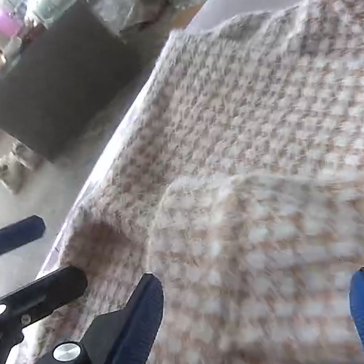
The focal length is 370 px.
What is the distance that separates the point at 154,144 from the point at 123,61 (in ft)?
3.986

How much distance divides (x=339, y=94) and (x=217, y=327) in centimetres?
15.5

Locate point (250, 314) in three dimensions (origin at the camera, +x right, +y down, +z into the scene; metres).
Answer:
(0.031, 0.063, 0.167)

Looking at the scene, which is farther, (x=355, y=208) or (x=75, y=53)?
(x=75, y=53)

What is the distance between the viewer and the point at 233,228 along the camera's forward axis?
0.600 ft

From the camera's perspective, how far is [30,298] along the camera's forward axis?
16.9 centimetres

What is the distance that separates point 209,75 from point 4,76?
1184mm

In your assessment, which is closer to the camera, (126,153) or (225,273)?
(225,273)

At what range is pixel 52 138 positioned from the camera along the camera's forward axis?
1.452 m

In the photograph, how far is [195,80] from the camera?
0.295 meters

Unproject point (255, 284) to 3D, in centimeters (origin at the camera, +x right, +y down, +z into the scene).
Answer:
(3.4, 4.9, 17.0)

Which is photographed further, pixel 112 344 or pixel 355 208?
pixel 355 208

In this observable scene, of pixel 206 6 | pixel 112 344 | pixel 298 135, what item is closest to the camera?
pixel 112 344

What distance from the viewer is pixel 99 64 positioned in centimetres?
136.1

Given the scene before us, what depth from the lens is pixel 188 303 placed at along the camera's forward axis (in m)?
0.187

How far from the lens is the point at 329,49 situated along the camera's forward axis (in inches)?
9.41

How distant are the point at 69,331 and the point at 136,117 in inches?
7.17

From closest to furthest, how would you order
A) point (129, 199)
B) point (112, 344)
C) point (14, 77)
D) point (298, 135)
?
point (112, 344) → point (298, 135) → point (129, 199) → point (14, 77)

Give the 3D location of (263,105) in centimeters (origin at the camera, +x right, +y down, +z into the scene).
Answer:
(5.5, -5.3, 24.7)

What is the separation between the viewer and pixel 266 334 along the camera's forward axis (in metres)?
0.159

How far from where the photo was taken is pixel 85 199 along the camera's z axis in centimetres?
29.7

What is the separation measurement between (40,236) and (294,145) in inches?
7.74
